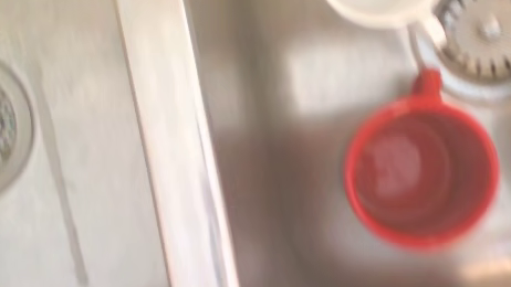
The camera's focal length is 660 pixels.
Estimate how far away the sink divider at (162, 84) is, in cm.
27.4
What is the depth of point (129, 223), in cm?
49.3
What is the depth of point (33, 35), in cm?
48.7
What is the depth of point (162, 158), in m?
0.281
